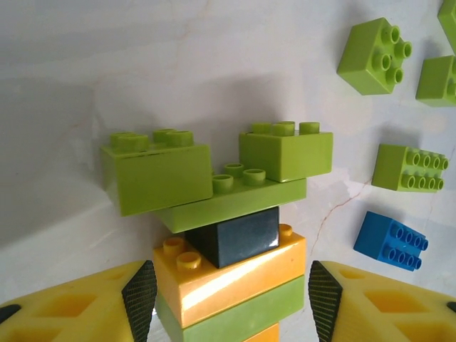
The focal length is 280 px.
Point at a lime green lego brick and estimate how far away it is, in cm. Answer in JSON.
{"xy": [375, 51], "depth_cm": 15.2}
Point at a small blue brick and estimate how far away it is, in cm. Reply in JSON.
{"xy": [385, 240], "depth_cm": 19.5}
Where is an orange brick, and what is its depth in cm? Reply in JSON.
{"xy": [198, 290], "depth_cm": 10.2}
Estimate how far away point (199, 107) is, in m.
0.124
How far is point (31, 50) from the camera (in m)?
0.090
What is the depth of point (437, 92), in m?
0.206
